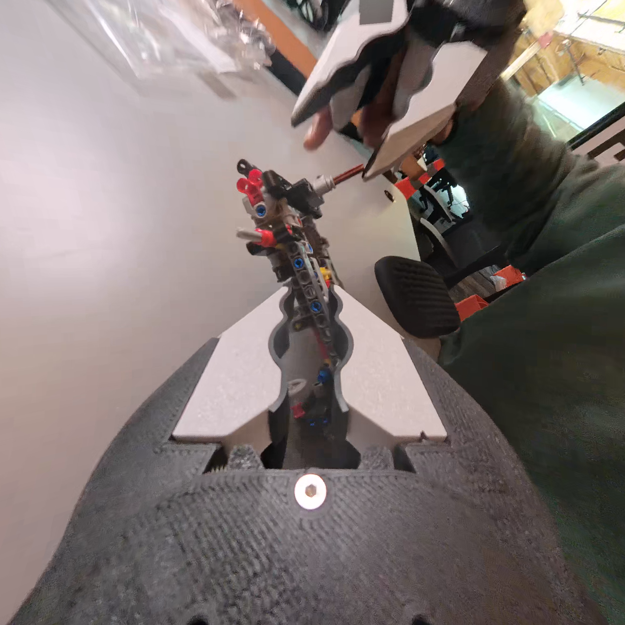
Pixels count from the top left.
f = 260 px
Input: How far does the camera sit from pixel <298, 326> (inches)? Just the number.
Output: 5.8
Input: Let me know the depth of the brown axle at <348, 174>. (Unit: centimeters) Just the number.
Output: 15.4
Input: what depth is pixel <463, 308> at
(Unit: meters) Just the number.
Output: 2.200
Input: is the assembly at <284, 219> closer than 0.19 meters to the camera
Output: yes
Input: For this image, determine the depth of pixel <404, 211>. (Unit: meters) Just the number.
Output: 0.574
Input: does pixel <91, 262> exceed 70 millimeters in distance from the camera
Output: yes
